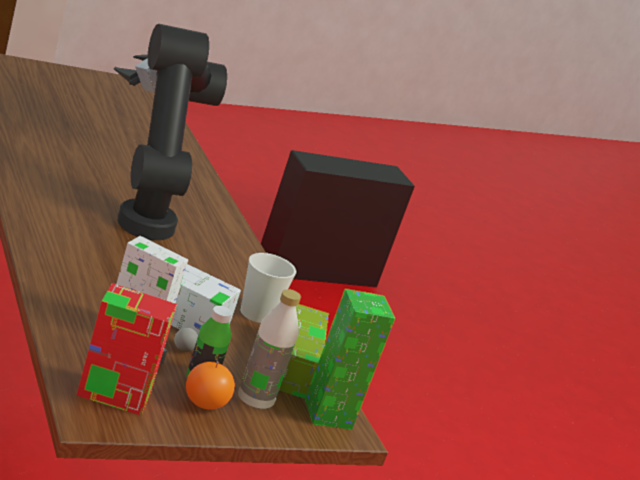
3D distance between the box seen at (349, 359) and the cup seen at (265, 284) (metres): 0.30
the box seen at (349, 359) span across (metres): 0.09
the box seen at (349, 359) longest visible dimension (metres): 0.23
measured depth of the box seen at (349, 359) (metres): 1.85
